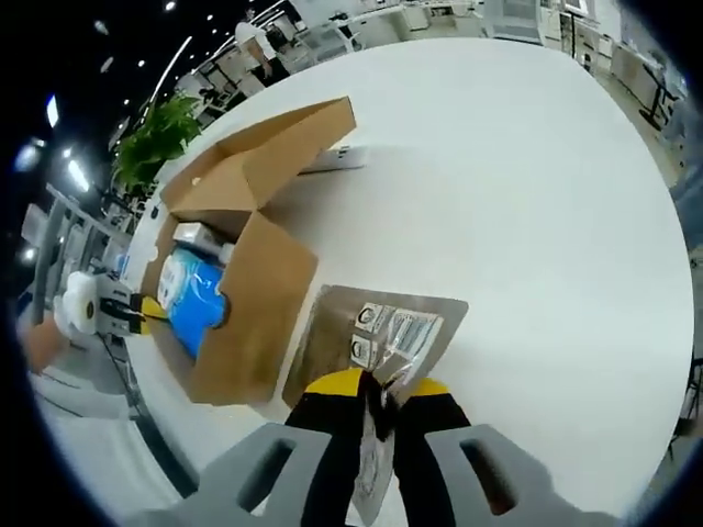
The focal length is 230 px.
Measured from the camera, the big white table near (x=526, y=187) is 18.4 centimeters away.
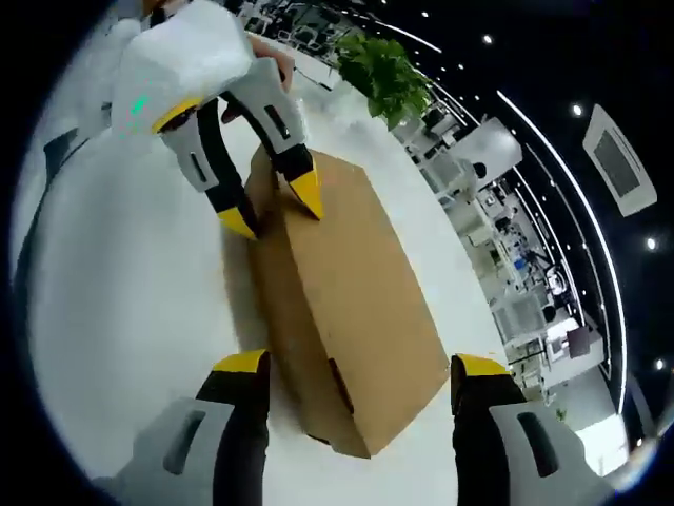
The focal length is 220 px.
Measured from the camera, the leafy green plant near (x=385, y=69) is 43.6 centimeters away.
